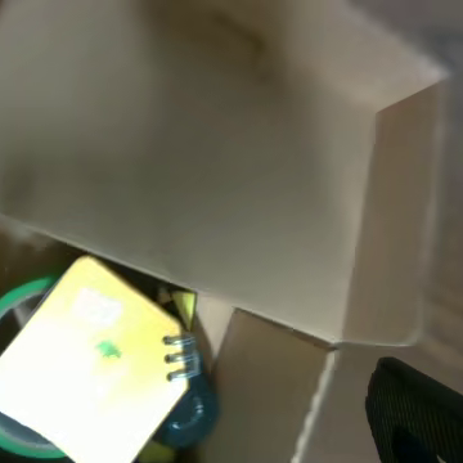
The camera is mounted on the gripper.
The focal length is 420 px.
> Tell me which way, left or right, the TCP should go for the green tape roll at x=3, y=322.
left
> how much further forward from fingertips to the green tape roll at x=3, y=322
[inches]
3.5
